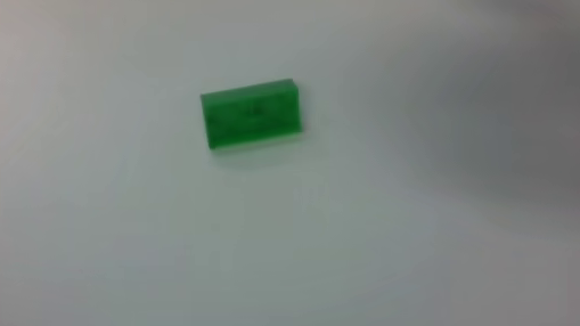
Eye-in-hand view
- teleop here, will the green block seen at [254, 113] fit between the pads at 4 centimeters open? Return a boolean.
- true
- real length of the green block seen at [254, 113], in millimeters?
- 31 millimeters
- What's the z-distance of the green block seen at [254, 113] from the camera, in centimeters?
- 22.4 centimeters
